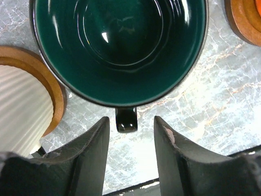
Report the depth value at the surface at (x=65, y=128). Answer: 8.6 inches, roughly.
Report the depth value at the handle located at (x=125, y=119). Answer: 5.1 inches, roughly.
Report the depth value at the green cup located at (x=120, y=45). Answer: 6.2 inches, roughly.
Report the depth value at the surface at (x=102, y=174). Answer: 4.6 inches, roughly.
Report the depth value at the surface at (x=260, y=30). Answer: 6.6 inches, roughly.
